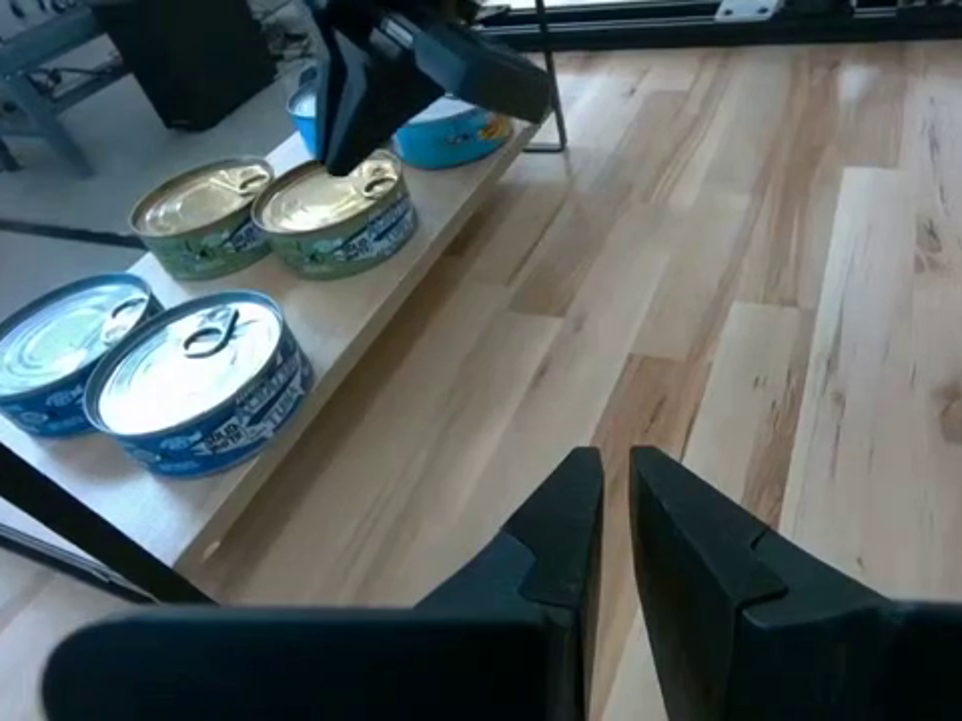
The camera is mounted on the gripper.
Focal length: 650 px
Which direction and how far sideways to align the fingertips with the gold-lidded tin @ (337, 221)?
12.6 centimeters to the left
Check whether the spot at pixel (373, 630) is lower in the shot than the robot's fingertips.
yes
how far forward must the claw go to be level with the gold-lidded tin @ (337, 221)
24.2 centimeters
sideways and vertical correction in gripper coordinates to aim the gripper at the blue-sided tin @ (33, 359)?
25.6 centimeters to the left / 4.3 centimeters down
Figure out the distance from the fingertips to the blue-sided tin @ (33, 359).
31.8 centimeters
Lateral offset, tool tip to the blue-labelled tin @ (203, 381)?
15.8 centimeters to the left
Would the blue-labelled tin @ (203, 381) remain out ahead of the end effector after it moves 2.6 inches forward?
yes
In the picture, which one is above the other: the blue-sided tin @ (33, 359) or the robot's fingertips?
the blue-sided tin @ (33, 359)
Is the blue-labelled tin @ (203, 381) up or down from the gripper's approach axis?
down
